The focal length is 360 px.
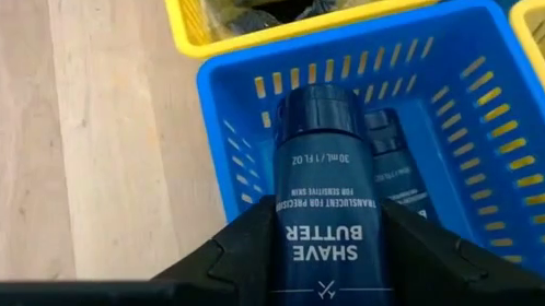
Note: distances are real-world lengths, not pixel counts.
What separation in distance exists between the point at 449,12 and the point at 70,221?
0.183m

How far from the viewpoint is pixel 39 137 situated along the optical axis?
181 mm

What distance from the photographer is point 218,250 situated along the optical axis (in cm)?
7.0

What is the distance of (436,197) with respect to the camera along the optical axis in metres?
0.164

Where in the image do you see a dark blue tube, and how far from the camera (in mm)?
(328,212), 84 mm

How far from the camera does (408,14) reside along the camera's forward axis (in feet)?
0.415

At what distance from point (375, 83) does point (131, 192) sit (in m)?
0.124

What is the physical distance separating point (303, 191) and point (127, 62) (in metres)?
0.146

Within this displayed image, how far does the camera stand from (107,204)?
0.557 feet

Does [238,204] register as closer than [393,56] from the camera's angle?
Yes

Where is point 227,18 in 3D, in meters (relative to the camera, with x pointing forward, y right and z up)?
(0.178, -0.022, 0.068)

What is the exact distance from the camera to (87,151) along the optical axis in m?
0.178

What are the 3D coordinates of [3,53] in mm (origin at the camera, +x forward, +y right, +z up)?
(196, -145, 54)

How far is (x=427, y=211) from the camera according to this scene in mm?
148

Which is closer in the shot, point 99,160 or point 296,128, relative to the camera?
point 296,128

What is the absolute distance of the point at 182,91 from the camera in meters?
0.185

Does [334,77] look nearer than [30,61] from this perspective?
Yes

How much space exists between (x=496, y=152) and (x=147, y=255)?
155 millimetres

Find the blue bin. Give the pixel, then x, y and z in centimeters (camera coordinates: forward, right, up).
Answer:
(254, 81), at (13.7, -0.7, 2.7)
